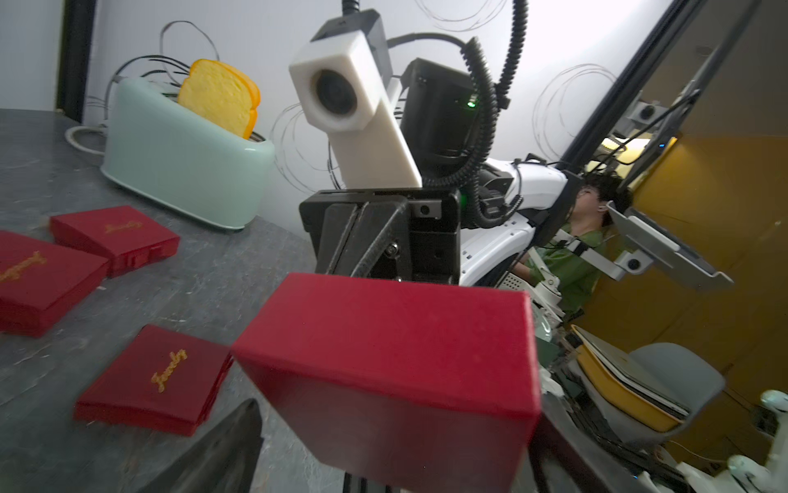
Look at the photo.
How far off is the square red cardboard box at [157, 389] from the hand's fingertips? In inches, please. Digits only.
10.4

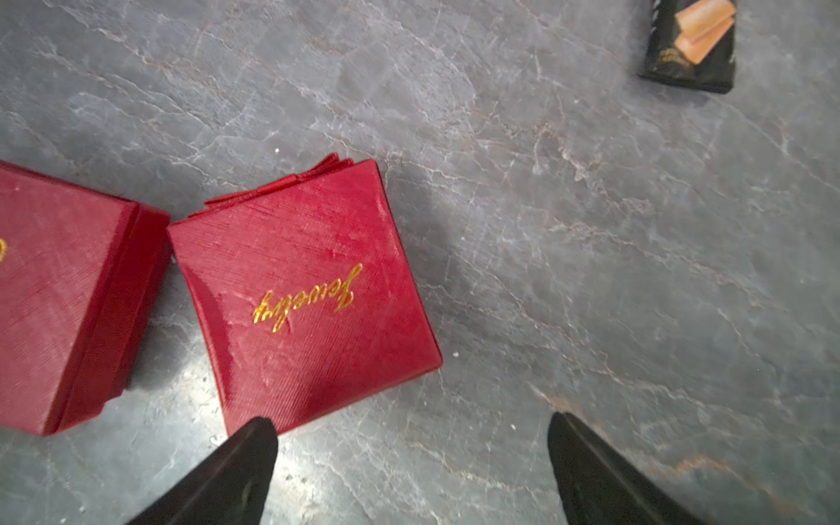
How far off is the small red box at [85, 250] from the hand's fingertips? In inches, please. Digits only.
5.3

